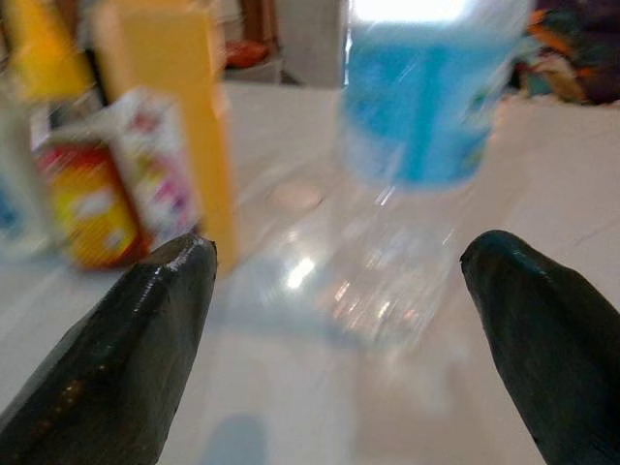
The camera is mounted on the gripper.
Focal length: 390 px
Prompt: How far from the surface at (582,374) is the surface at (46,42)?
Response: 25 centimeters

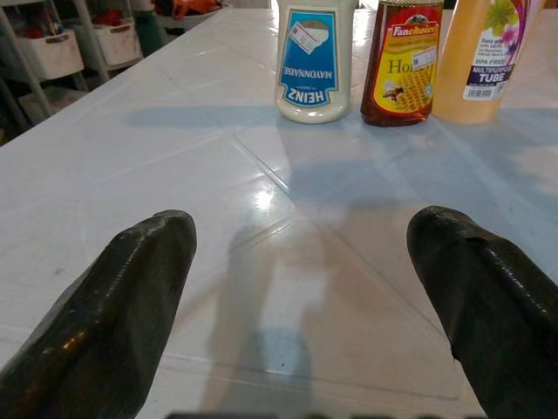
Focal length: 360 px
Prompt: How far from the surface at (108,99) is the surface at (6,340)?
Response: 27 centimeters

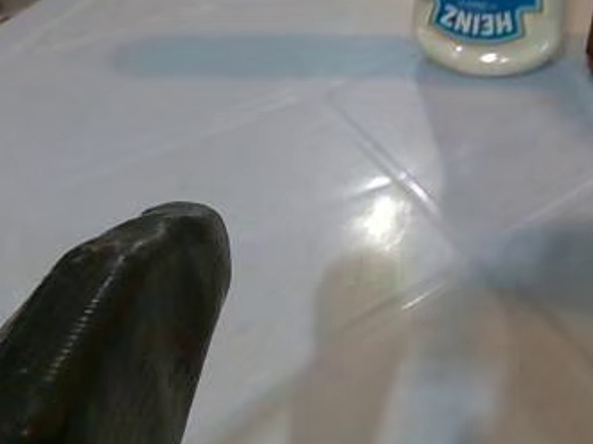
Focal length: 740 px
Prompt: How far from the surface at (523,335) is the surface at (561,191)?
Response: 7 centimeters

